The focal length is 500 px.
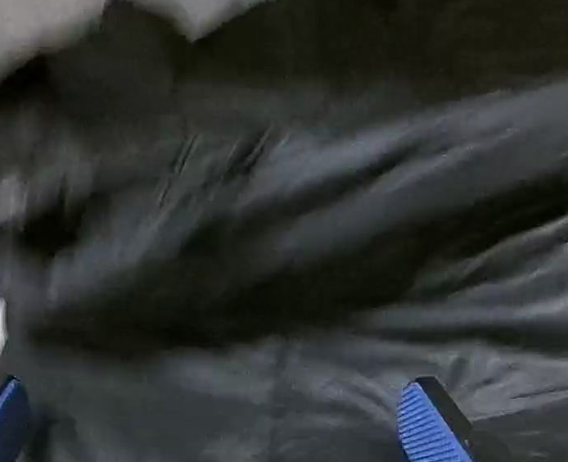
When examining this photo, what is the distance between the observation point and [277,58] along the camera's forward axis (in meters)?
0.356

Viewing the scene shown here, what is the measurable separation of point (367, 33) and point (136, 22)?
0.575 ft

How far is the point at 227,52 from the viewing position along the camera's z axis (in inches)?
14.78

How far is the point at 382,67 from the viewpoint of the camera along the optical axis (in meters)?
0.316

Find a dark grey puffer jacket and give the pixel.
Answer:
[417,285]

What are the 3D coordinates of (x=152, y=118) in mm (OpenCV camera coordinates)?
(-76, -67, 284)

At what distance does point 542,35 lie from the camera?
13.75 inches

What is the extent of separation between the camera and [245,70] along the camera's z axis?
342 mm

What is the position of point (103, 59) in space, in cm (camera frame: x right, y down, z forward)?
(-12.2, -12.0, 31.8)

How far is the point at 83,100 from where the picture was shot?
1.017 feet

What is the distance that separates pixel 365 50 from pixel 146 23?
159mm

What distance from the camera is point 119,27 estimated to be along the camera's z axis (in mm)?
329

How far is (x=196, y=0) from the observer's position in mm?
498

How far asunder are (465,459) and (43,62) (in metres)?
0.373
